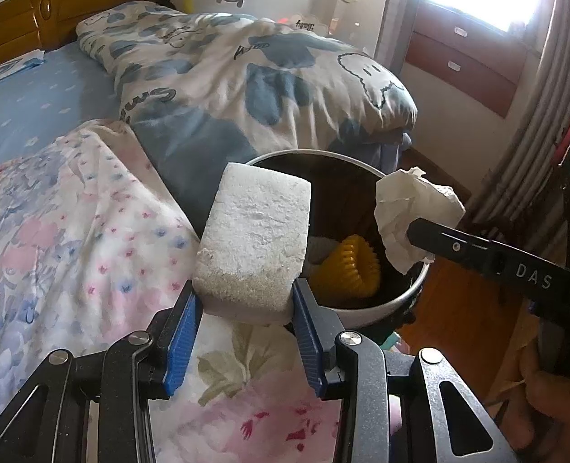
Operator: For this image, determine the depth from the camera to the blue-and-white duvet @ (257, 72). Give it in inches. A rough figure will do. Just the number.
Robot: 16
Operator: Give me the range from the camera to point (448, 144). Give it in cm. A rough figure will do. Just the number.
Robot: 133
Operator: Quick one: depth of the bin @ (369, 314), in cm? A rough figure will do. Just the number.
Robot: 19
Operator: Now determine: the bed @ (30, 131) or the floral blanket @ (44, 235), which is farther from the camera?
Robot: bed
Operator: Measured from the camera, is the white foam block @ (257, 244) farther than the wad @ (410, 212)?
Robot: No
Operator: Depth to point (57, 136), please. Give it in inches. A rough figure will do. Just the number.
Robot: 18
